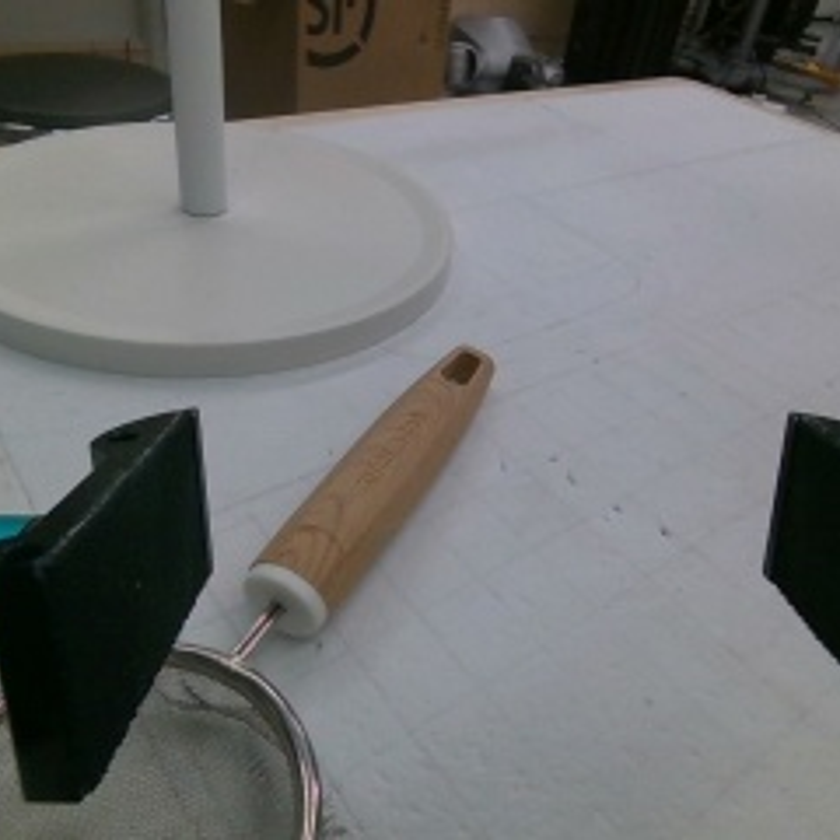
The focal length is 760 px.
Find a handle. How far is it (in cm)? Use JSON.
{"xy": [316, 558], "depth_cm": 17.0}
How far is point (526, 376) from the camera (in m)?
0.27
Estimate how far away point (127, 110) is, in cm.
106.1
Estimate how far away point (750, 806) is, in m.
0.15
